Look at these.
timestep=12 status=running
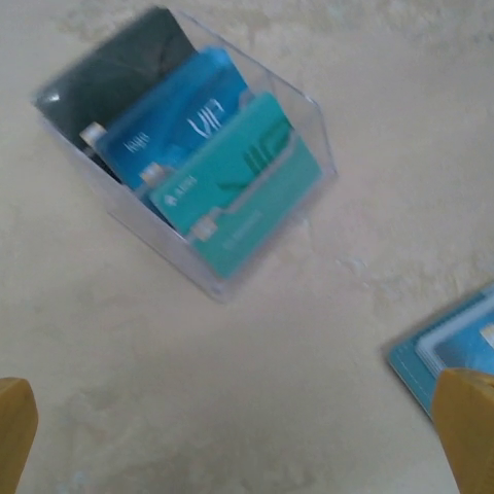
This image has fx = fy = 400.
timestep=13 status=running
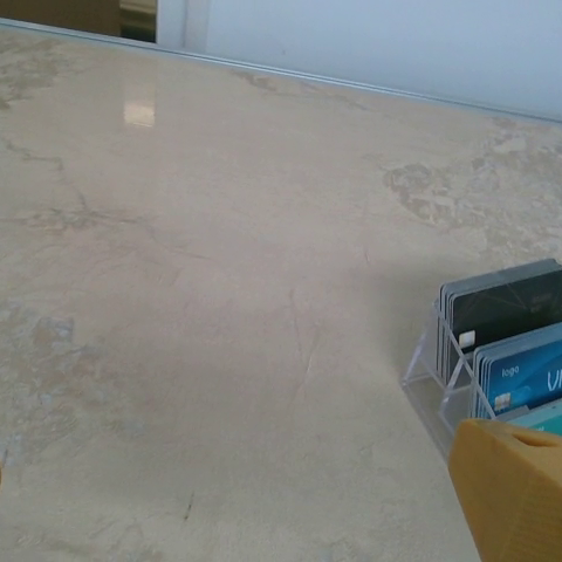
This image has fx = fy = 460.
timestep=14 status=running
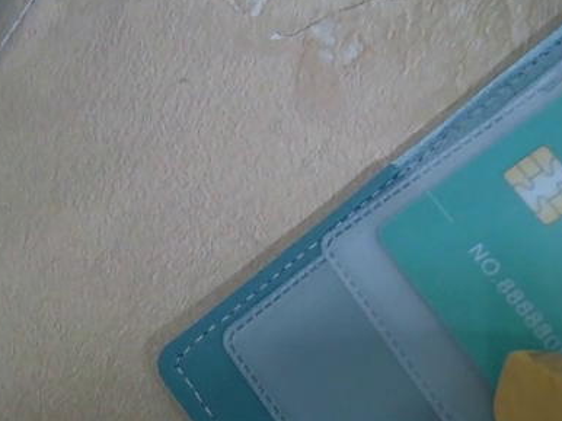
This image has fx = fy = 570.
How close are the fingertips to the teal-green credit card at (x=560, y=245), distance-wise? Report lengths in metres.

0.062 meters

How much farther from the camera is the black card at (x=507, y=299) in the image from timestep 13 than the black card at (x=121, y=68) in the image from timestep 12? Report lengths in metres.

0.053 meters

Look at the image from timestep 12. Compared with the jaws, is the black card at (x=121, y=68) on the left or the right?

Left

